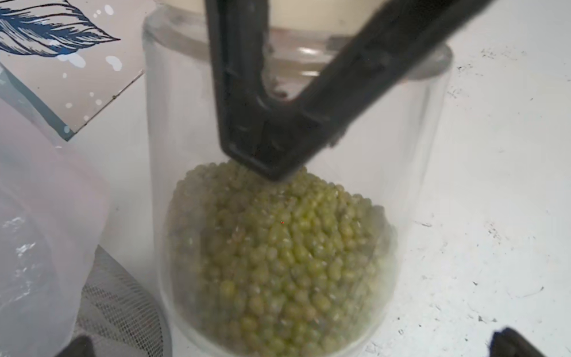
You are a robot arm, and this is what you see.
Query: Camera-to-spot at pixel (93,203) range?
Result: 245 millimetres.
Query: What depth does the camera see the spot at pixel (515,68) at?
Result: That's 426 millimetres.
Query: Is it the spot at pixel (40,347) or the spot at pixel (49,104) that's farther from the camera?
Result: The spot at pixel (49,104) sits farther back.
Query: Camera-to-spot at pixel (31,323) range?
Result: It's 191 millimetres away.
